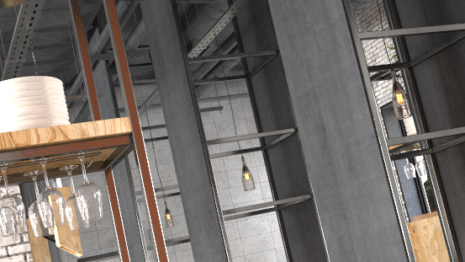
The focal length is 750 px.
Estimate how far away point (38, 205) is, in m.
3.07
